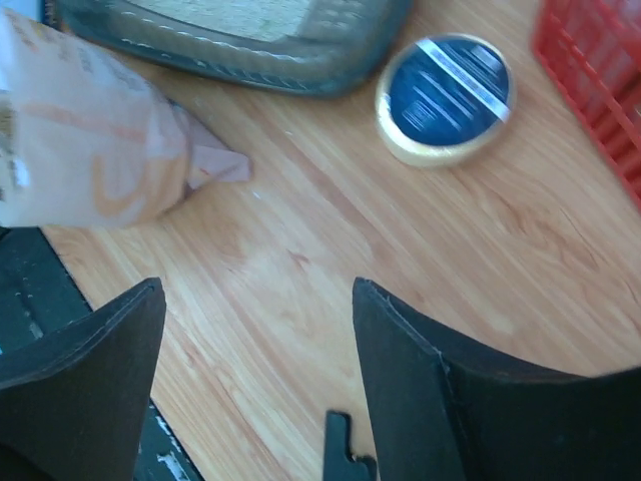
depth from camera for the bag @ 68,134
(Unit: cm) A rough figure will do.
26 centimetres.
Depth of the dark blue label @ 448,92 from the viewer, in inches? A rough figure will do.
14 inches.
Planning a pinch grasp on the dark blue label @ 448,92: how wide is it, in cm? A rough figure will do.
9 centimetres.
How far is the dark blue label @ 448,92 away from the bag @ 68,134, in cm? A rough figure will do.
29 centimetres.
